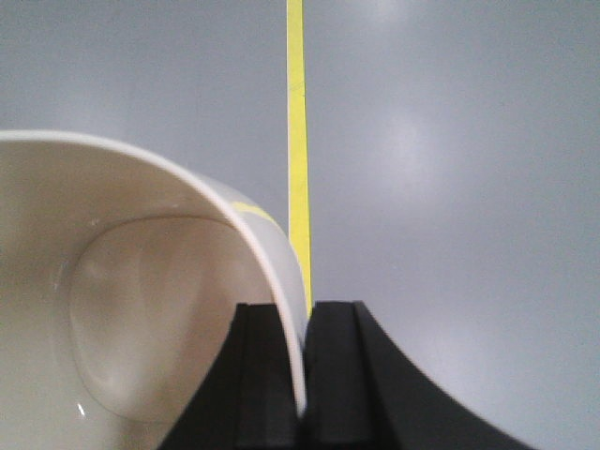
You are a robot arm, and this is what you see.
- the surface at (550,114) distance from viewpoint: 134.8 cm
- farther of the surface at (72,294) and the surface at (361,40): the surface at (361,40)
- sensor-to-white bin near (142,310) distance: 18.8 cm
- the surface at (22,308) distance from viewpoint: 17.0 cm
- depth to the surface at (488,252): 115.0 cm
- which farther the surface at (507,280) or the surface at (292,408): the surface at (507,280)
- the surface at (507,280) / the white bin near (142,310) distance: 109.3 cm
